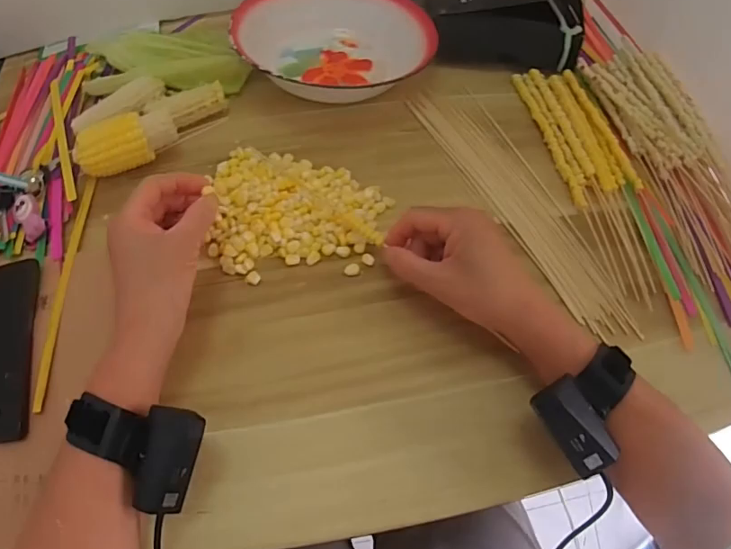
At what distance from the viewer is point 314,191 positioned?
469 millimetres

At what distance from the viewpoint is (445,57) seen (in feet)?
5.017

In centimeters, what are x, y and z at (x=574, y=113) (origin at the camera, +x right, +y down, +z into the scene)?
(22.3, -17.2, 53.9)

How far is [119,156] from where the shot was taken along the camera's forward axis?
1.514ft

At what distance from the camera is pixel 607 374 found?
0.349 meters

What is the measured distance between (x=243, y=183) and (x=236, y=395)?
185 mm

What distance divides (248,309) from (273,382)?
65 millimetres

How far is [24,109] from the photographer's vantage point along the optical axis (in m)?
0.505

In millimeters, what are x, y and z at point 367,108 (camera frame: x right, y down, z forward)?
(4, -170, 548)

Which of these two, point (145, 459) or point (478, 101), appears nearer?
point (145, 459)

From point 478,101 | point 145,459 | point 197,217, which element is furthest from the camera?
point 478,101

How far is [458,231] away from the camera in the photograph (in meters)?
0.391

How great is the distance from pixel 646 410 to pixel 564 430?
2.51 inches

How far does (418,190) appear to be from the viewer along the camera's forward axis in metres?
0.498

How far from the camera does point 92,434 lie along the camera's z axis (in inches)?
11.91

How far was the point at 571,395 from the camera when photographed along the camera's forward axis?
1.099 feet

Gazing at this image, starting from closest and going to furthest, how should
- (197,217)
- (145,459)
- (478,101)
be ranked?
(145,459)
(197,217)
(478,101)

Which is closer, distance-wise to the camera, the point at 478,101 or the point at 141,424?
the point at 141,424

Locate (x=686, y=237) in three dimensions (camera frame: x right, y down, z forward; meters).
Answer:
(0.323, -0.043, 0.485)

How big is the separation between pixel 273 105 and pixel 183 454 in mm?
369

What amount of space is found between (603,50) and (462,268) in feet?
1.480

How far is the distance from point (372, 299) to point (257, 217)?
0.384 feet
